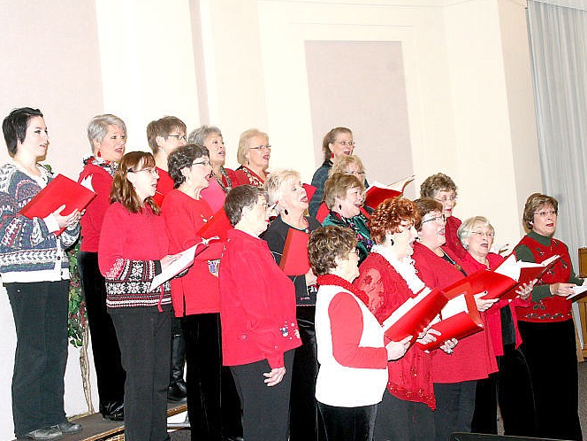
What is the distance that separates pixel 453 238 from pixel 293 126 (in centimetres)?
265

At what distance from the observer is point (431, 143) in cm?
801

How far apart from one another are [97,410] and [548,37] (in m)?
6.61

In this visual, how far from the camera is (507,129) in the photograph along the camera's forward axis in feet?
25.8

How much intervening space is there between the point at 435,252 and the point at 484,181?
4179 millimetres

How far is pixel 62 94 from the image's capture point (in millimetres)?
5111

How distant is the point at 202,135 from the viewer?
4.45 meters

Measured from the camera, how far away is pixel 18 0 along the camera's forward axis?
482 centimetres

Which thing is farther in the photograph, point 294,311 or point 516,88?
point 516,88

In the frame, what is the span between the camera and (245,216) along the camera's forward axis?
3.43m

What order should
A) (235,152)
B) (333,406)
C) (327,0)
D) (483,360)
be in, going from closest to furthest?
(333,406)
(483,360)
(235,152)
(327,0)

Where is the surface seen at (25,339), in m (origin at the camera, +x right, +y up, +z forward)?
(-1.22, -0.54, 3.52)

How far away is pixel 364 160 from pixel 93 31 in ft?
10.0

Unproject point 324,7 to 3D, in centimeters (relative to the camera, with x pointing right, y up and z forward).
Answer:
(30, 201, 736)

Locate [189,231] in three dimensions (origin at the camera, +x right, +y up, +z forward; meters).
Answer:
(-0.49, -0.05, 3.66)

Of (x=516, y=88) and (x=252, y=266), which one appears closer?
(x=252, y=266)

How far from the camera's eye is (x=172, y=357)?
14.6 feet

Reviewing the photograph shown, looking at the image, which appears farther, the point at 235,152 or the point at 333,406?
the point at 235,152

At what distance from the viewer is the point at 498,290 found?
370 centimetres

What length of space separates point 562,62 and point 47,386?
7.44 m

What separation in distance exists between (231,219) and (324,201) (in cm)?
88

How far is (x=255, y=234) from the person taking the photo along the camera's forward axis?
135 inches

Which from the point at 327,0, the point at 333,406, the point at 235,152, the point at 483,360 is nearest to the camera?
the point at 333,406
